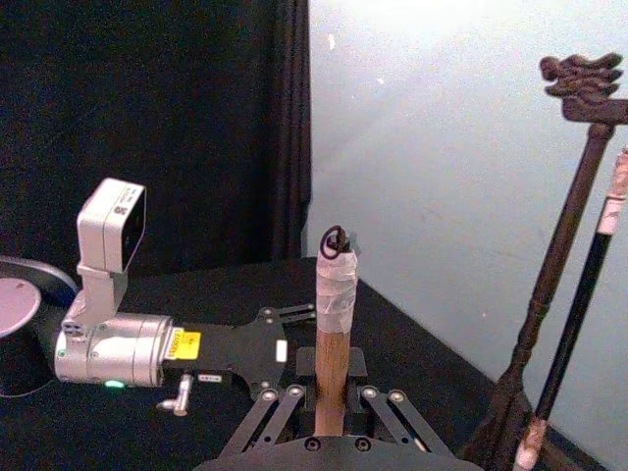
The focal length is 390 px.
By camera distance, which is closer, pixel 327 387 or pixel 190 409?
pixel 327 387

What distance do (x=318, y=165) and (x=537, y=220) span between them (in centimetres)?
53.2

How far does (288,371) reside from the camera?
49.3 cm

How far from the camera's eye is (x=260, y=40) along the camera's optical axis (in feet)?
2.716

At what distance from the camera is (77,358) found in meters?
0.283

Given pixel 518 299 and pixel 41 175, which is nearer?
pixel 518 299

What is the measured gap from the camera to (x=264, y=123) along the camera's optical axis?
0.882 m

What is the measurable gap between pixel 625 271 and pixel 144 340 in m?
0.429

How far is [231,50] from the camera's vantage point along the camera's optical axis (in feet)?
2.645

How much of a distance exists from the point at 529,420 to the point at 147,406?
1.232 feet

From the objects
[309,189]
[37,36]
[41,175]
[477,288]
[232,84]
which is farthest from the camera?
[309,189]

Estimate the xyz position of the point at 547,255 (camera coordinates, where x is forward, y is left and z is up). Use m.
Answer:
(0.259, -0.159, -0.013)

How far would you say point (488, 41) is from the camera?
0.460m

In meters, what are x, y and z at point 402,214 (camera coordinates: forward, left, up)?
(0.640, -0.151, 0.035)

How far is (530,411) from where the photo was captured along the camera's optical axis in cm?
28.6

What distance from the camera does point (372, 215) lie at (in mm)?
716

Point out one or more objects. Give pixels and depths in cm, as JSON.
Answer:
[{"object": "handle", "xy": [333, 343], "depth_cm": 13.2}]

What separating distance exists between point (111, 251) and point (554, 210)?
422 mm
